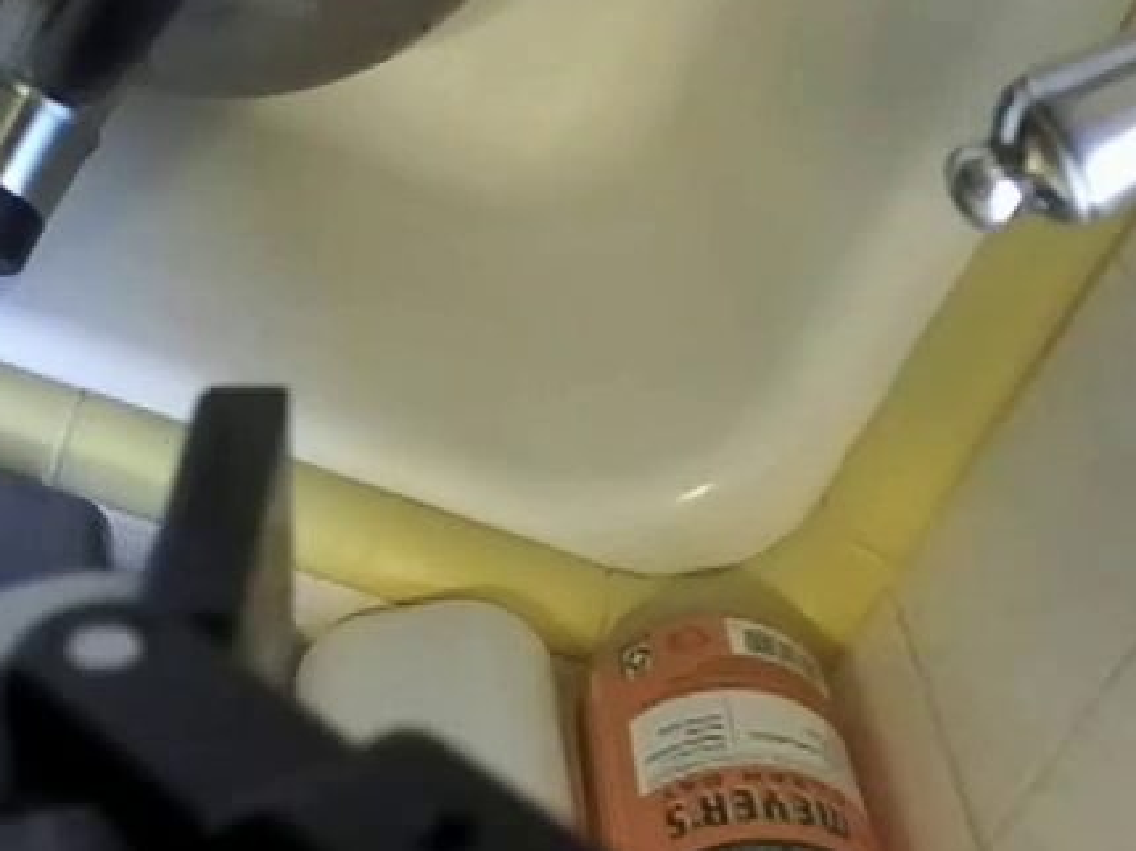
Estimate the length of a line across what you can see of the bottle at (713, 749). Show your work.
Real size ≈ 6.5 cm
Edge pixels: (579, 772), (843, 728)
Size in pixels = √((843 - 579)² + (772 - 728)²) = 268 px
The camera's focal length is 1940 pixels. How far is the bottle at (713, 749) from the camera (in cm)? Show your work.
Depth = focal length · real size / size in pixels = 1940 · 6.5 / 268 = 47.1 cm
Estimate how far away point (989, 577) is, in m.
0.47
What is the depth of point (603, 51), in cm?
62.1
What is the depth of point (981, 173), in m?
0.24
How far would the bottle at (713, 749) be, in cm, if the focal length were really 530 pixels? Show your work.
Depth = focal length · real size / size in pixels = 530 · 6.5 / 268 = 12.9 cm
